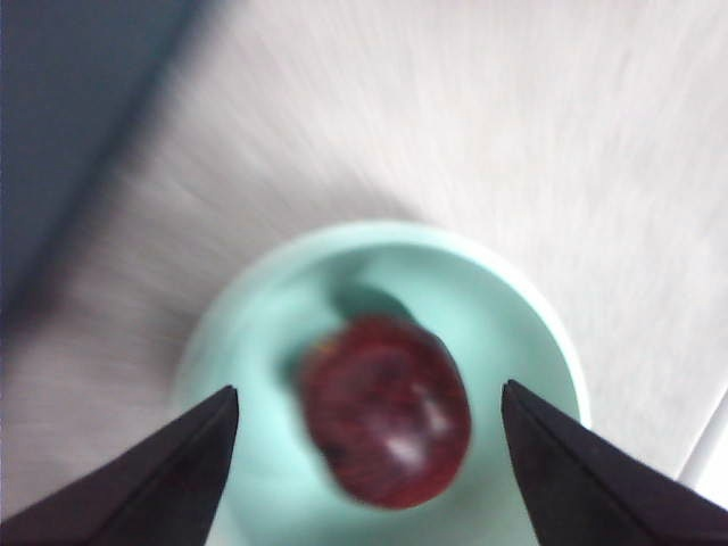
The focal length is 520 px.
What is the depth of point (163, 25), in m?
0.193
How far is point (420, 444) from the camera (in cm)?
14.7
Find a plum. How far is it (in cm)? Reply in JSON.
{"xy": [386, 411], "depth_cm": 14.6}
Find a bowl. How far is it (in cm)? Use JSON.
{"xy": [518, 308], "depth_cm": 15.9}
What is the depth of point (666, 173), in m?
0.213
